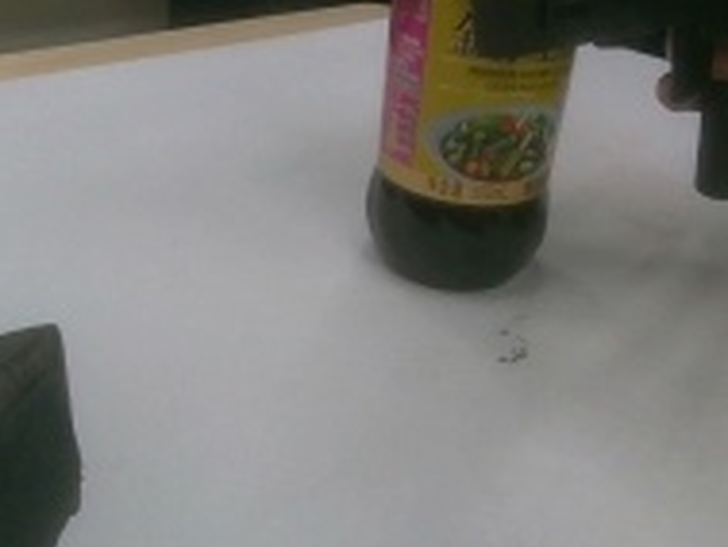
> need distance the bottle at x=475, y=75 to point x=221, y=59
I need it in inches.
approximately 10.7 inches
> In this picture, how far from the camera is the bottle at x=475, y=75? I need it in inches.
approximately 10.0 inches
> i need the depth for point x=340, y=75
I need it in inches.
approximately 19.5 inches
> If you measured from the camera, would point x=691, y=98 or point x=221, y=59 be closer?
point x=691, y=98
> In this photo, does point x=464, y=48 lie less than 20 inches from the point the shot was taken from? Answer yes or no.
yes
